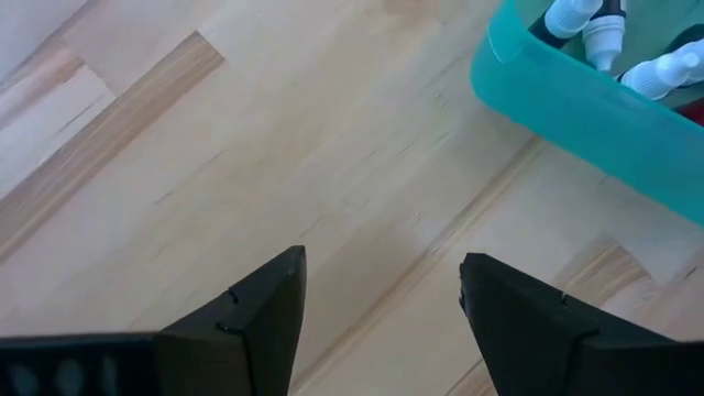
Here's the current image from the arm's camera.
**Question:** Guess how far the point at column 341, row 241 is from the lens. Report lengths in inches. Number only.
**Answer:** 7.0

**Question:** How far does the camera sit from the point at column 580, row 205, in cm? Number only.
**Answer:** 18.3

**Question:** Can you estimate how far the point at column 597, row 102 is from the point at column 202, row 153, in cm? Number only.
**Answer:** 17.4

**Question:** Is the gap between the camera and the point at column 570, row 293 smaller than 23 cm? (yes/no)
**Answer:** Yes

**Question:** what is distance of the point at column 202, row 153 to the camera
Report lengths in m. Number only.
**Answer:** 0.179

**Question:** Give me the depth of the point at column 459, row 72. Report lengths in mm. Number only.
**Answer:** 187

